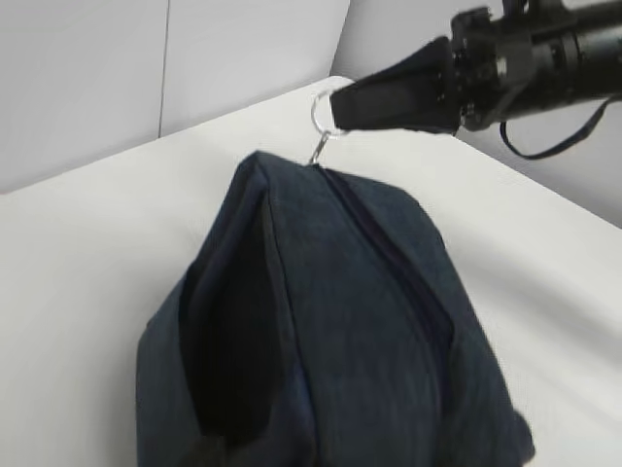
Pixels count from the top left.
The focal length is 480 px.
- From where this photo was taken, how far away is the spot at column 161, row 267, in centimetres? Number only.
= 41.1
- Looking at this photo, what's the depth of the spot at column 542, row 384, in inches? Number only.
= 17.7
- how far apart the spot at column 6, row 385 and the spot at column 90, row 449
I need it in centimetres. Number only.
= 7.0
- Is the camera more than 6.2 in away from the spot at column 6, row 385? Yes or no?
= Yes.
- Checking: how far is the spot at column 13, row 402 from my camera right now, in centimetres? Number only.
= 30.8
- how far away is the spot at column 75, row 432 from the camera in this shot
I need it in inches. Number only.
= 12.3
